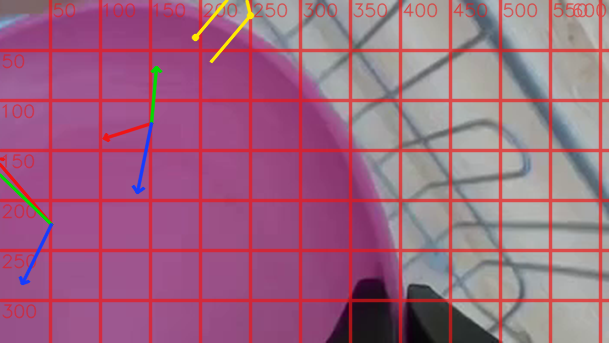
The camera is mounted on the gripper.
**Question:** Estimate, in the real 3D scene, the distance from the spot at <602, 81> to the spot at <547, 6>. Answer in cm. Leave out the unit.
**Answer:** 5.7

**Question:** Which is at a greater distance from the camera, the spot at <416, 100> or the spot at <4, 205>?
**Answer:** spot at <416, 100>

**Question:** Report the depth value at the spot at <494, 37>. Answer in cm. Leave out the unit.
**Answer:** 32.1

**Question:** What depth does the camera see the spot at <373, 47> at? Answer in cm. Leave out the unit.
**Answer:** 31.4

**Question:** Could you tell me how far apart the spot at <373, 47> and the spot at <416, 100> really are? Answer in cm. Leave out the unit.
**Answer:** 3.8

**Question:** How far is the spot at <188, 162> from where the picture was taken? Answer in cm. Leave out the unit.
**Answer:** 15.5

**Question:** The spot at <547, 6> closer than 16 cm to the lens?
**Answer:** No.

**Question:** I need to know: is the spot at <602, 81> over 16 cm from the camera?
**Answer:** Yes.

